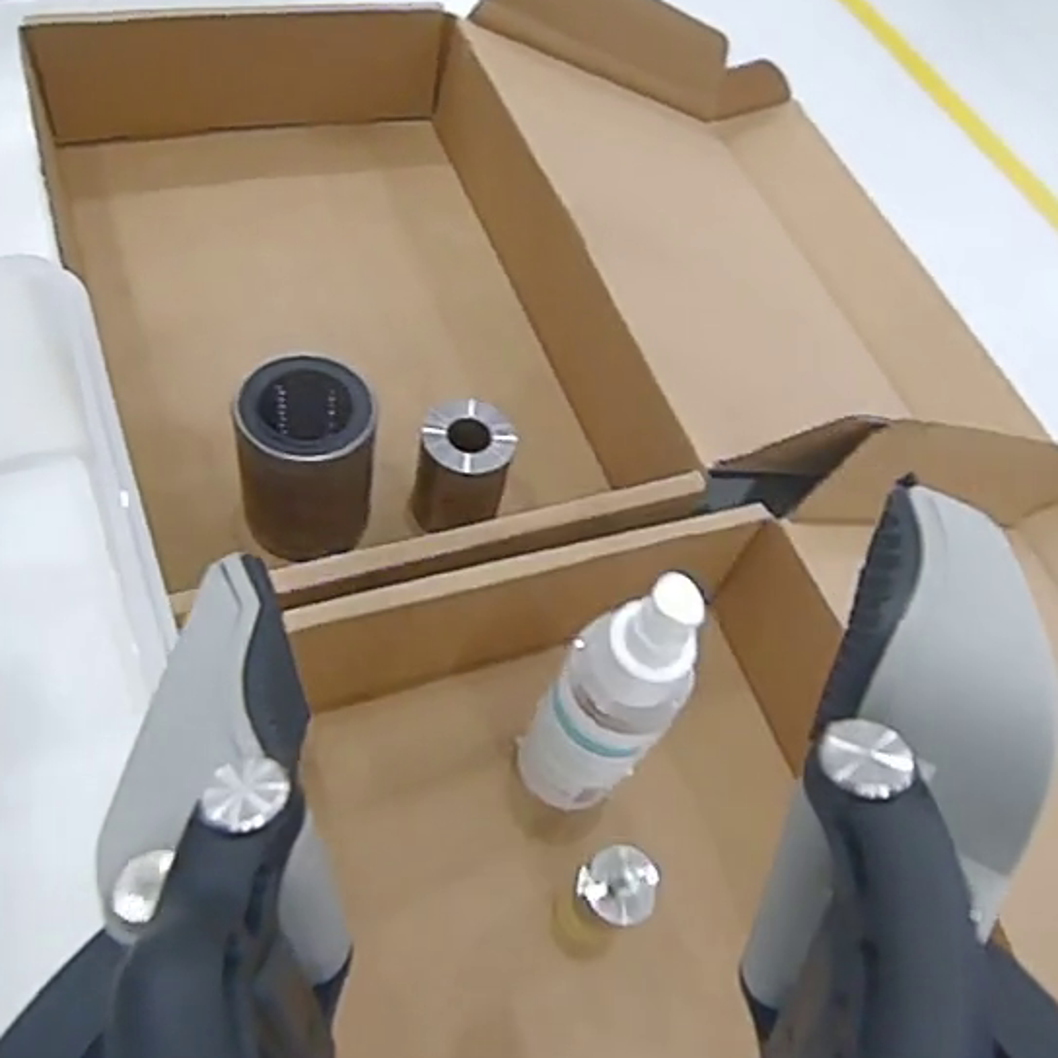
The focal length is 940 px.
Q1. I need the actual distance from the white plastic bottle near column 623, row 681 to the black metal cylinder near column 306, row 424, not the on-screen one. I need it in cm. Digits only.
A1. 17.3

